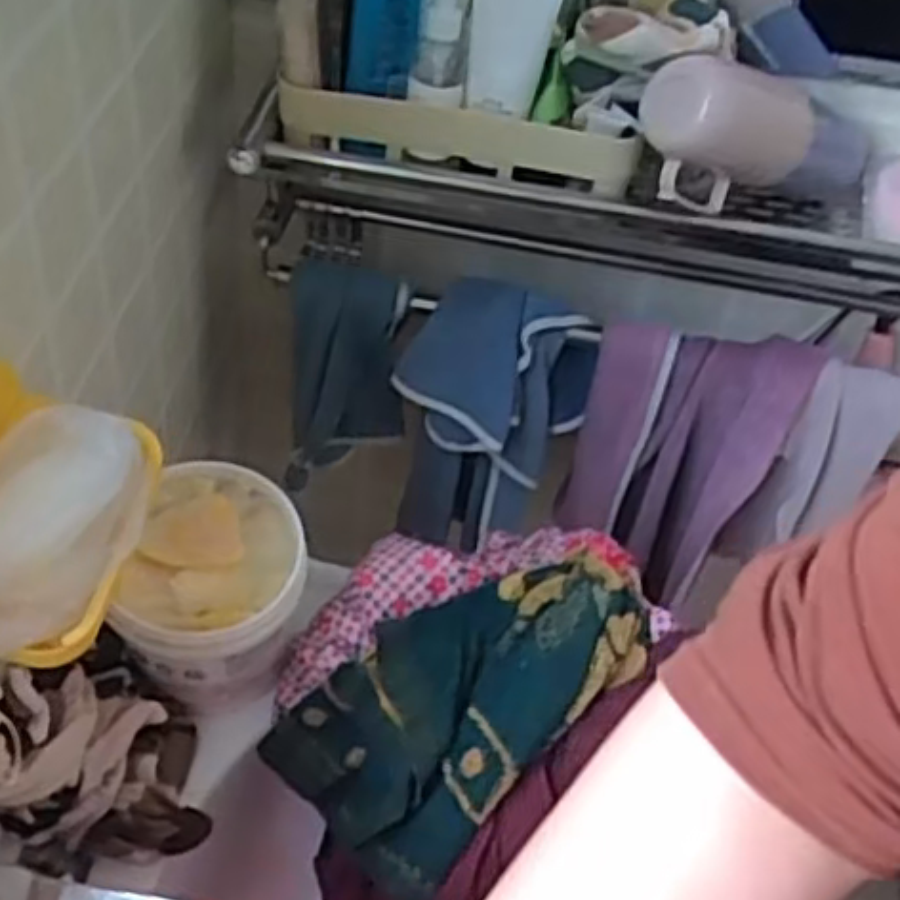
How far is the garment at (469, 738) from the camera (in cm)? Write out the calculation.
Endpoints: (330, 831), (621, 557)
Actual size ≈ 24.6 cm
Apparent size = √((621 − 330)² + (831 − 557)²) = 400 px
Focal length ≈ 1090 px
Distance from the camera = focal length × actual size ÷ apparent size = 1090 × 24.6 ÷ 400 = 67.0 cm
